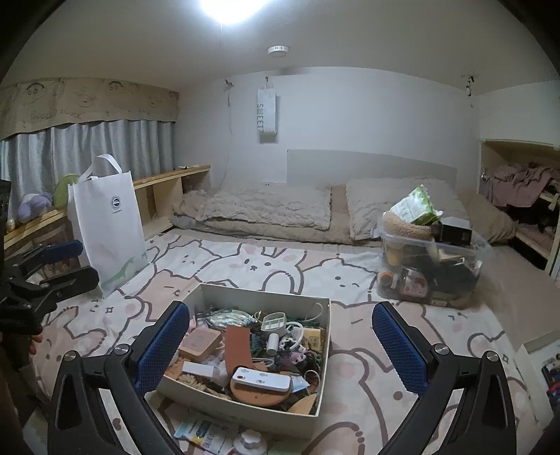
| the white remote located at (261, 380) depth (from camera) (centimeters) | 27 |
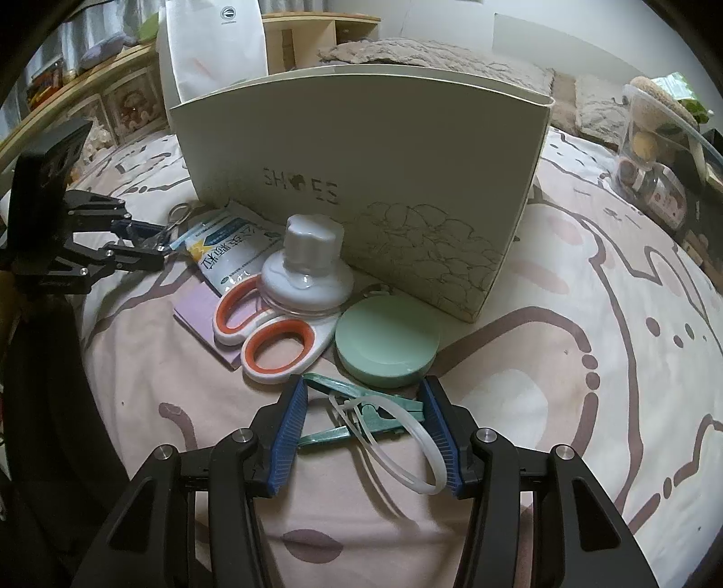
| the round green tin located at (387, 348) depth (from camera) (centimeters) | 12 |
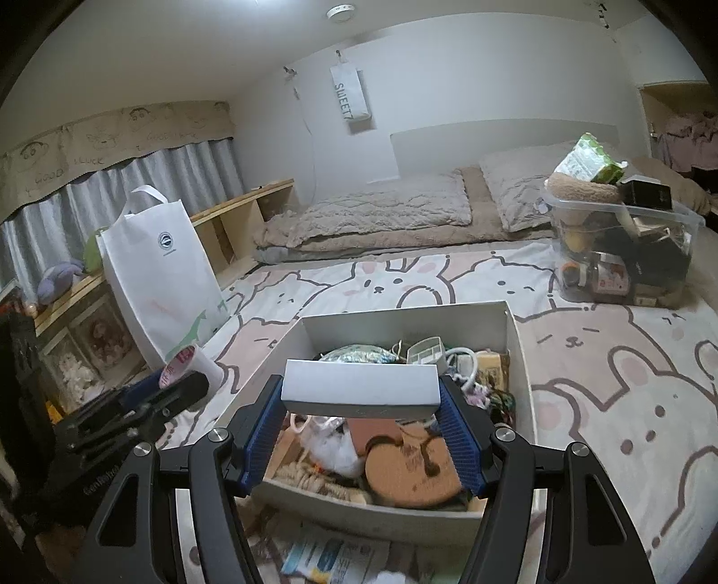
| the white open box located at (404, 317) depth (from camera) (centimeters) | 37 |
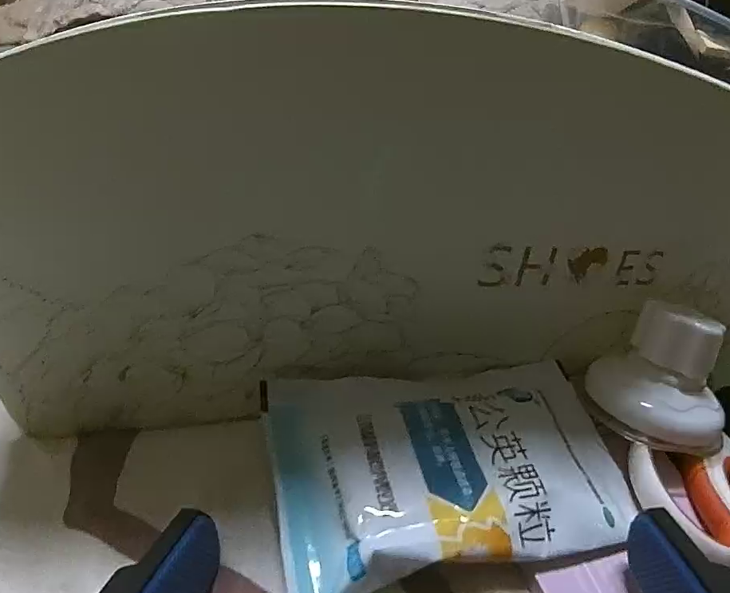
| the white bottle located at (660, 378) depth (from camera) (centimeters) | 12 |
